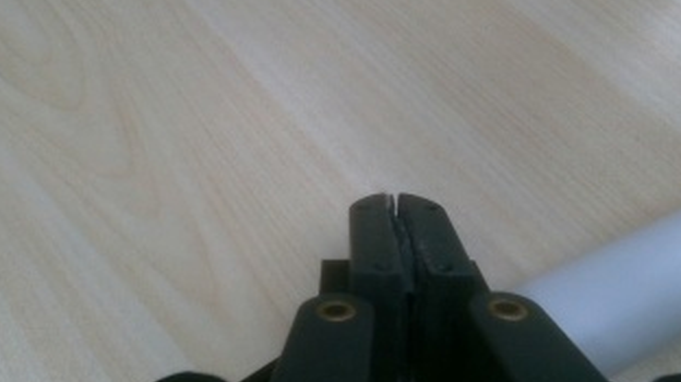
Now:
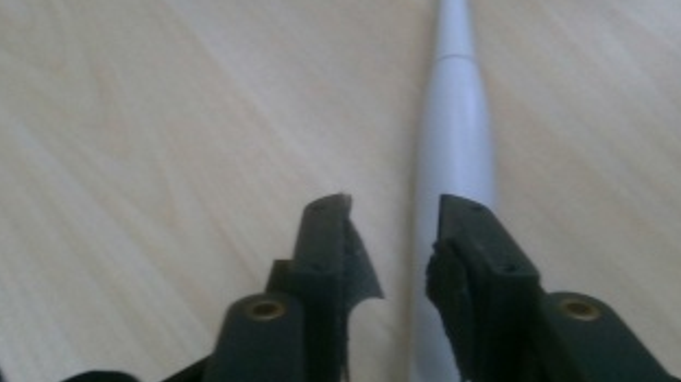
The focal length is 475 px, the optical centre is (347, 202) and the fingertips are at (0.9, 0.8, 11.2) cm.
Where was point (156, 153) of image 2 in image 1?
[190, 208]
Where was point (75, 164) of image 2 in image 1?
[91, 225]
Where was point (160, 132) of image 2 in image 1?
[196, 179]
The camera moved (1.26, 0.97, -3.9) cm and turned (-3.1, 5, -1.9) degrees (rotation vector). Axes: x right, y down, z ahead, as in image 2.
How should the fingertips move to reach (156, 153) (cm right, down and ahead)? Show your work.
In image 1: (190, 208)
Lens distortion: small
Corrected for the turn = (190, 208) rotated by (3.1, -5, 1.9) degrees = (143, 176)
Disparity in y = 176 - 153 = 23 px
Pixels from centre = 176 - 202 = -26 px
Depth = (focal length * move down - pixels from centre * move ahead) / disparity = (475 * 0.97 - (-26) * (-3.9)) / 23 = (460.75 - 101.4) / 23 = 359.35 / 23 = 15.6 cm
Right of the camera = (x - centre x) * depth / focal length = (156 - 347) * 15.6 / 475 = -6.3 cm
Down from the camera = (y - centre y) * depth / focal length = (153 - 202) * 15.6 / 475 = -1.6 cm
Offset = (right, down, depth) - fingertips = (-6.3, -1.6, 15.6) - (0.9, 0.8, 11.2) = (-7.2, -2.4, 4.4) cm
Would the fingertips close on that exact spot? no
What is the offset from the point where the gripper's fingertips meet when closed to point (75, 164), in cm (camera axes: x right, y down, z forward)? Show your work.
In image 1: (91, 225)
Lens distortion: small
Corrected for the turn = (91, 225) rotated by (3.1, -5, 1.9) degrees = (35, 190)
Disparity in x = 35 - 75 = -40 px
Pixels from centre = 35 - 347 = -312 px
Depth = (focal length * move right - pixels from centre * move ahead) / disparity = (475 * 1.26 - (-312) * (-3.9)) / (-40) = (598.5 - 1216.8) / (-40) = -618.3 / (-40) = 15.5 cm
Right of the camera = (x - centre x) * depth / focal length = (75 - 347) * 15.5 / 475 = -8.9 cm
Down from the camera = (y - centre y) * depth / focal length = (164 - 202) * 15.5 / 475 = -1.2 cm
Offset = (right, down, depth) - fingertips = (-8.9, -1.2, 15.5) - (0.9, 0.8, 11.2) = (-9.8, -2.0, 4.3) cm
Would the fingertips close on that exact spot? no
